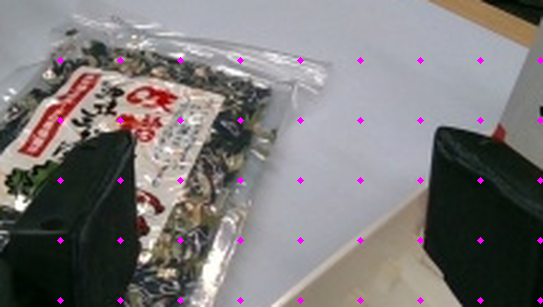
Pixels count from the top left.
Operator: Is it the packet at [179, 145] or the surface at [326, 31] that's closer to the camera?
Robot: the packet at [179, 145]
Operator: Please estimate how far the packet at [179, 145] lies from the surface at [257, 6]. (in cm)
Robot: 18.6 centimeters
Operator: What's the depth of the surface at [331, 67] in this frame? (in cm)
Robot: 39.5 centimeters
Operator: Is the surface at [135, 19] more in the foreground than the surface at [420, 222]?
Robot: nope
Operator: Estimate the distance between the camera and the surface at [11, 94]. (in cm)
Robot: 33.5 centimeters
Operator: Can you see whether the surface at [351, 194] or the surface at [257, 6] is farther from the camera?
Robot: the surface at [257, 6]
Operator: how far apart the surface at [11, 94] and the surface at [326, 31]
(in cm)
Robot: 23.4 centimeters
